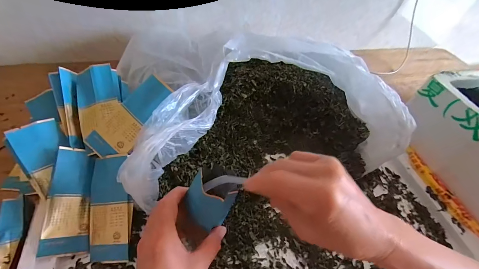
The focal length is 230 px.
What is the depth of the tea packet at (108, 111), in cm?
32.7
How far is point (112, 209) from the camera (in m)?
0.292
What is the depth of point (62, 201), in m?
0.287
